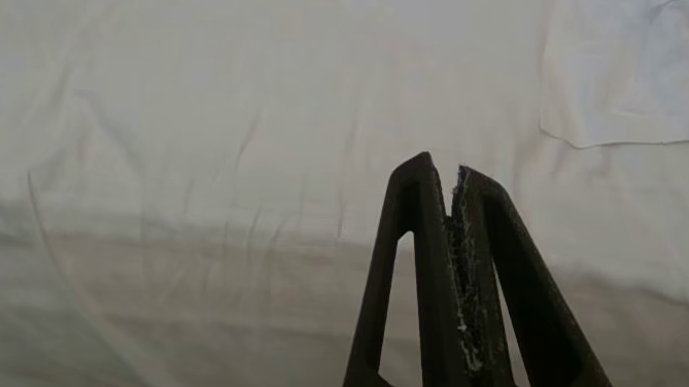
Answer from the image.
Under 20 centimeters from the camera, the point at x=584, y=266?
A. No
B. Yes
A
